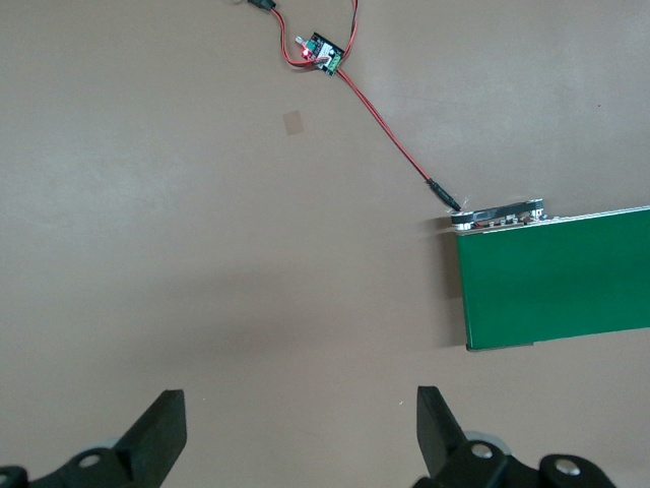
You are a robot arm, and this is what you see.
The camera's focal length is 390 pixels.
what is distance of the small board @ x=323, y=53 to the camera -> 20.2 inches.
Distance of the spot at pixel x=412, y=421 relative to the small board @ x=323, y=53? -> 21.3 inches.
Compute the depth of the long dark-green conveyor belt @ x=548, y=276 in camera coordinates. -> 18.9 inches.
How far back from the lens is the spot at pixel x=412, y=35? -> 20.2 inches.
What's the depth to the spot at pixel x=354, y=191? -> 21.5 inches.
From the viewpoint of this shot, is the spot at pixel x=503, y=159 under 9 inches away? Yes or no? -> No.
Does the spot at pixel x=412, y=421 appear deeper in the image than the spot at pixel x=599, y=76? Yes or no? -> Yes.
Taking 40 inches as the threshold, is the spot at pixel x=267, y=135 beyond it from the camera? Yes or no? -> No.
